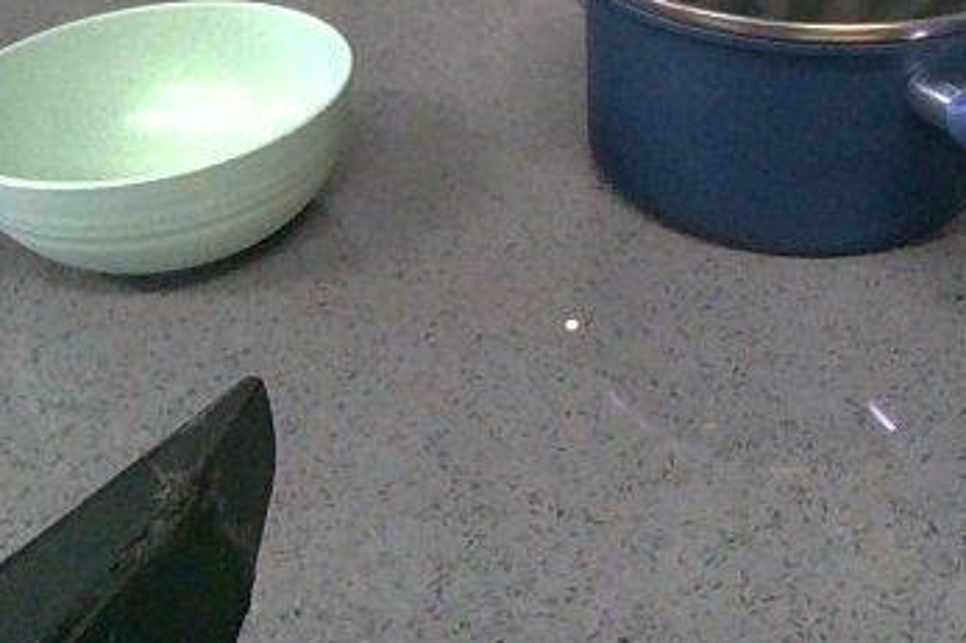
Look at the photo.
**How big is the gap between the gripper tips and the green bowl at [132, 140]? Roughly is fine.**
0.39 m

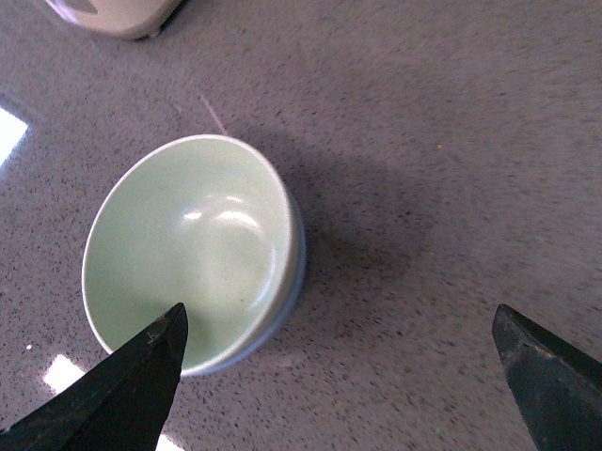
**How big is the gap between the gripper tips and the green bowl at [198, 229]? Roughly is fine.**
0.19 m

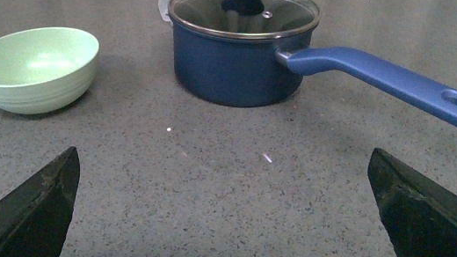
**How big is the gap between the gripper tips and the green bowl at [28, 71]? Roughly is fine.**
0.39 m

